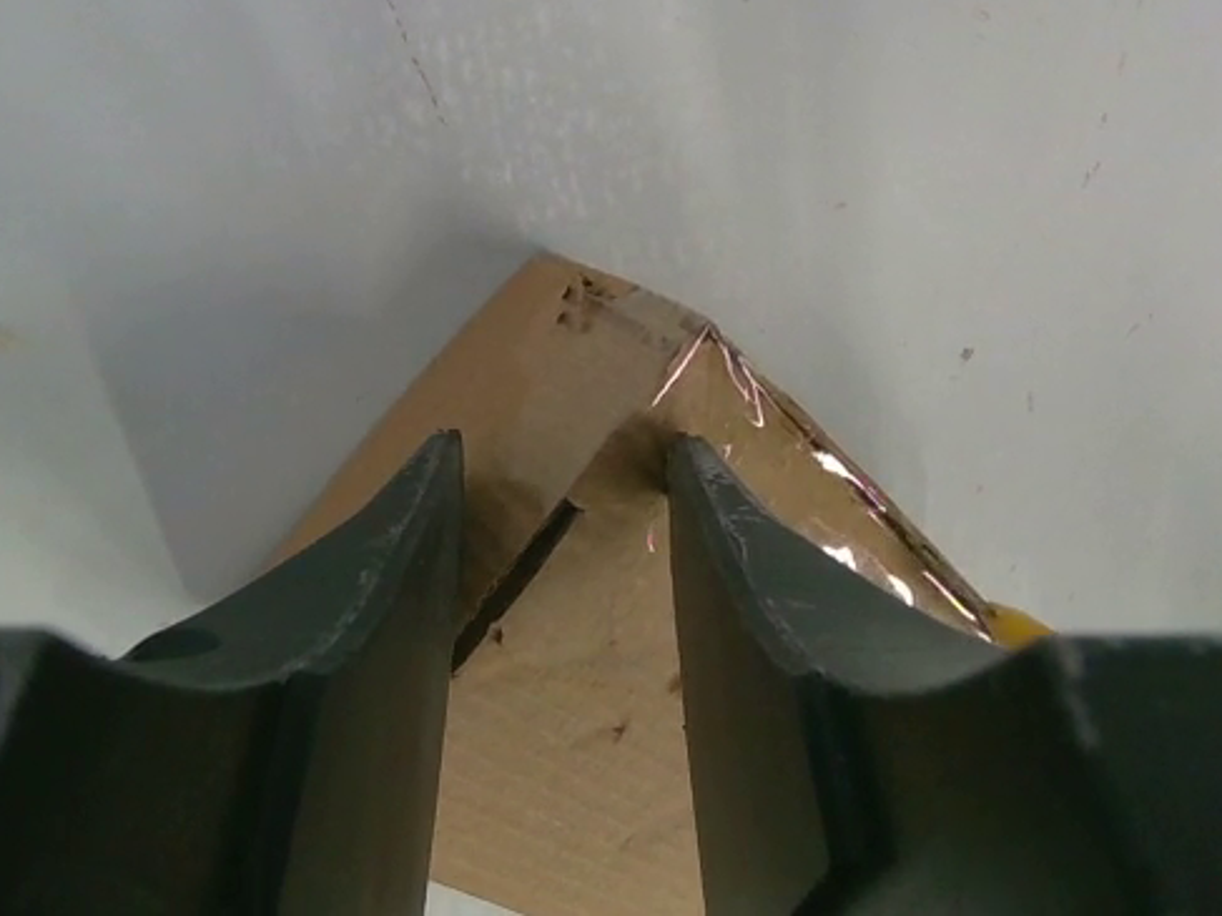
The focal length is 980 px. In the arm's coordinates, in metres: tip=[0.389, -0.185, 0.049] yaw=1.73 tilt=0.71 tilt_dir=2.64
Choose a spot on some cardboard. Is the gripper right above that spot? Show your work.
Cardboard: at (570, 382)
Going straight down, the gripper lands at: (563, 438)
Gap right in the image ≈ 0.005 m
Gap up in the image ≈ 0.005 m
Image right, in the arm's axes = (cos(yaw), sin(yaw)) = (cos(1.73), sin(1.73)) = (-0.159, 0.987)
Image up, in the arm's axes = (-sin(yaw), cos(yaw)) = (-0.987, -0.159)
Move = gap right · image right + gap up · image up = 0.005 · (-0.159, 0.987) + 0.005 · (-0.987, -0.159) = (-0.006, 0.004) m
Goal = tip + move = (0.389, -0.185) + (-0.006, 0.004) = (0.383, -0.181) m
Distance to move = √((-0.006)² + 0.004²) = 0.007 m
Lined up (within 0.02 m)? 0.007 < 0.02, so yes
